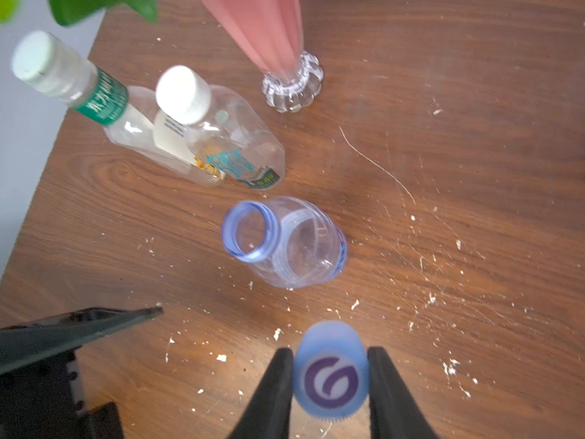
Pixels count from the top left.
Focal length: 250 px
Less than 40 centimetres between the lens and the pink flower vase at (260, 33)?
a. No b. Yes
b

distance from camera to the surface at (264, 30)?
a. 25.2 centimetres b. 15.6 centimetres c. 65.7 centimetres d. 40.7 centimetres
a

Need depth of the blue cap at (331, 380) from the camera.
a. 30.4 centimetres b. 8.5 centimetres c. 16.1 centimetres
b

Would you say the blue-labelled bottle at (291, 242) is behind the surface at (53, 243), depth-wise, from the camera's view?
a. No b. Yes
a

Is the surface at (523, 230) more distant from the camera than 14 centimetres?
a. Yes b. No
a

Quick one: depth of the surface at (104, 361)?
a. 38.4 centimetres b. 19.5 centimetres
a

